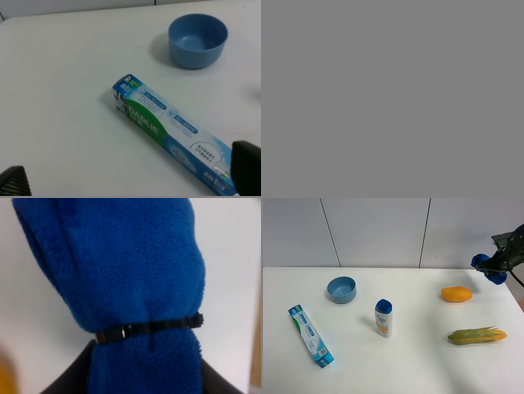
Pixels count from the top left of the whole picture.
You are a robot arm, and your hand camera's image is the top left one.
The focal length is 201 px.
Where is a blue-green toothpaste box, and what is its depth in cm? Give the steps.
Pixel: (173, 133)
Edges: (166, 150), (191, 120)
Size in pixels = sqrt((191 - 166)^2 + (150 - 120)^2) = 39 px
Physical size: about 6.4 cm
Depth = focal length * physical size / size in pixels = 201 * 6.4 / 39 = 33.0 cm
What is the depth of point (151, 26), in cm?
56.8
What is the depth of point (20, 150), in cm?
36.0
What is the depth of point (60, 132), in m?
0.377
